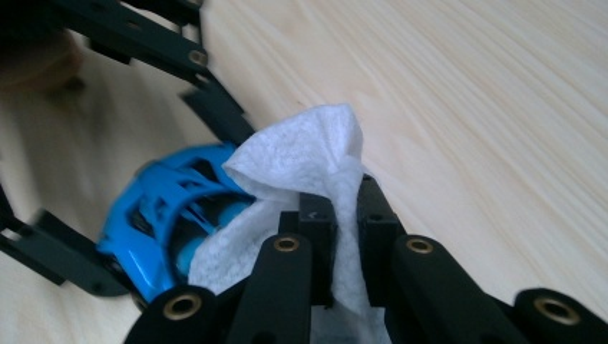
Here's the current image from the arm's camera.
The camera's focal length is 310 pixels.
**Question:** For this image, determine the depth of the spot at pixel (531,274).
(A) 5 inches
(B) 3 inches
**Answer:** (A)

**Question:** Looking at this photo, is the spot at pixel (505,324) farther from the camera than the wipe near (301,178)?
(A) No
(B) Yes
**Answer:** (A)

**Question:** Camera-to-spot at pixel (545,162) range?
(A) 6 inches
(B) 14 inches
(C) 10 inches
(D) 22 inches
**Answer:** (A)

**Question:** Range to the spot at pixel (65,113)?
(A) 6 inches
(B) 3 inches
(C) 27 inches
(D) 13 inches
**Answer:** (A)

